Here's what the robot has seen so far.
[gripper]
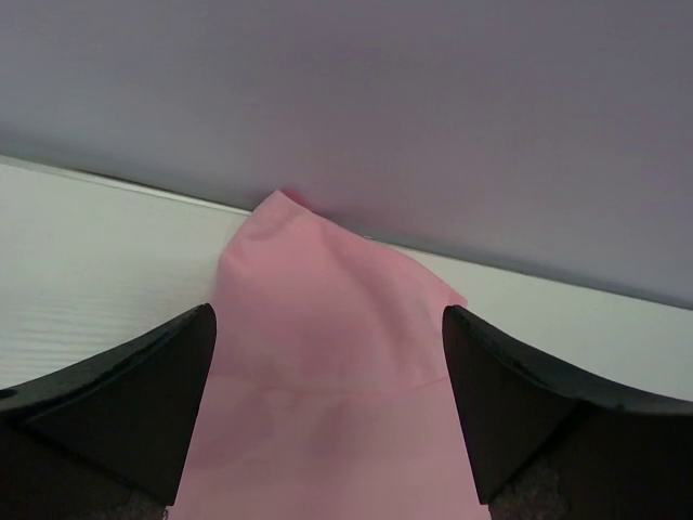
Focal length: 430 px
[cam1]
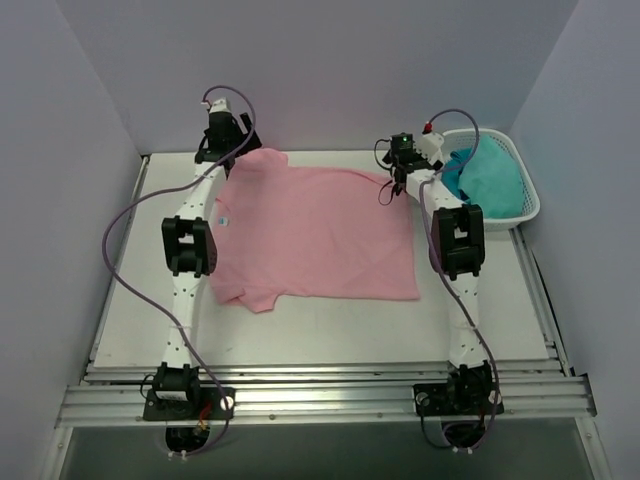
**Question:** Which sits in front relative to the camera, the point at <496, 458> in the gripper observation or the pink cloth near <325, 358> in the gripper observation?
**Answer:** The point at <496, 458> in the gripper observation.

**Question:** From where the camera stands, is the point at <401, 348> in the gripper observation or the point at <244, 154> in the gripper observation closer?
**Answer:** The point at <244, 154> in the gripper observation.

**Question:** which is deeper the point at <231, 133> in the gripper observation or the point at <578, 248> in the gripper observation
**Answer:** The point at <578, 248> in the gripper observation.

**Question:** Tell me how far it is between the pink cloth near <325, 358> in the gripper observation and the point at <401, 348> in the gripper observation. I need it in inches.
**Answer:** Approx. 1.9 in.

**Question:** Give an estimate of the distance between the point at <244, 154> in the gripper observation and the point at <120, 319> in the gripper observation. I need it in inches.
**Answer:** Approx. 4.0 in.

